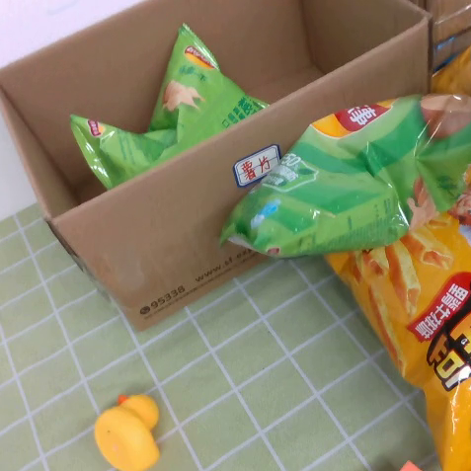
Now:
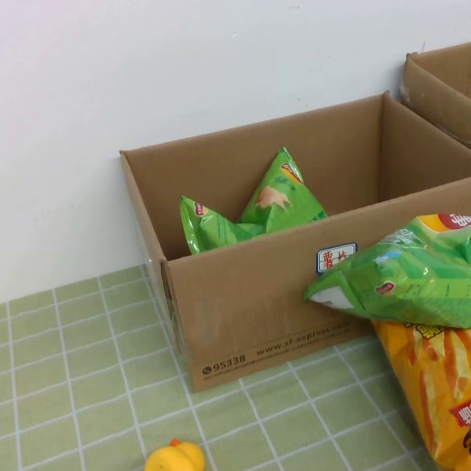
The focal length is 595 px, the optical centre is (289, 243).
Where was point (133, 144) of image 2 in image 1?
[1, 61]
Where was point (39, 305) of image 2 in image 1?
out of view
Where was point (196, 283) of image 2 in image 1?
[96, 234]
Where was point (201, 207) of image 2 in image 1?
[97, 125]
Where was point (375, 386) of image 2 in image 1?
[329, 289]
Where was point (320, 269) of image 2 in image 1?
[241, 182]
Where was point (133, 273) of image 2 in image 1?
hidden
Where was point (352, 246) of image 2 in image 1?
[273, 148]
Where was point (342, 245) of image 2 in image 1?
[261, 150]
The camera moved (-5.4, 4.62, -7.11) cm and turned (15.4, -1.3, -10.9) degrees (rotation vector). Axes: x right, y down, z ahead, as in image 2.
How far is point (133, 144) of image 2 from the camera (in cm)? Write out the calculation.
Same point in image 1: (1, 61)
Lens distortion: small
Without the rotation = (1, 61) rotated by (-15.4, 1.3, 10.9) degrees = (55, 180)
Shift in x = 55 − 133 = -78 px
Pixels from centre = 55 − 289 = -234 px
Depth = (focal length × move right − pixels from centre × move ahead) / shift = (595 × (-5.4) − (-234) × (-7.11)) / (-78) = (-3213 − 1663.74) / (-78) = -4876.74 / (-78) = 62.5 cm
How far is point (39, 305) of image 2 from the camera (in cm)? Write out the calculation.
Same point in image 1: out of view, so can't triangulate
Depth ≈ 66.5 cm
